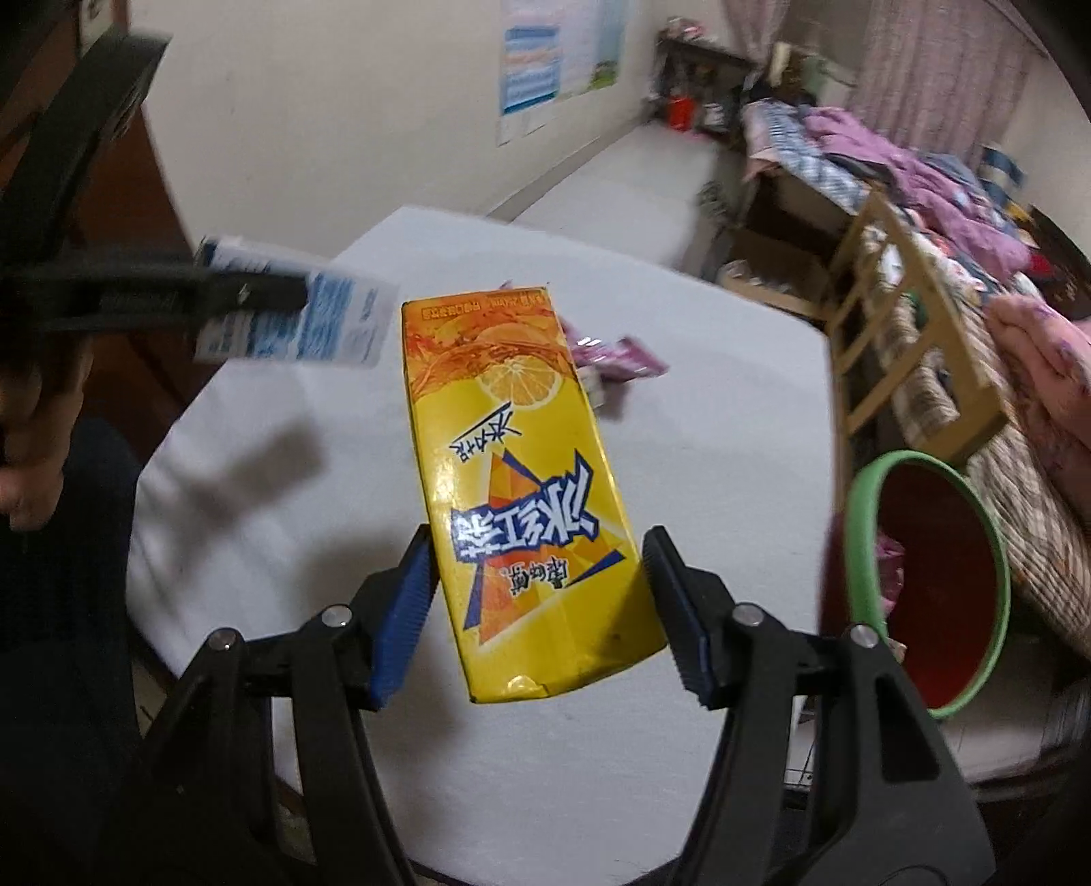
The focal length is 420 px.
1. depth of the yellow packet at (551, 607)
10.1 cm
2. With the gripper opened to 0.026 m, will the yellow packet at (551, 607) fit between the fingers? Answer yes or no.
no
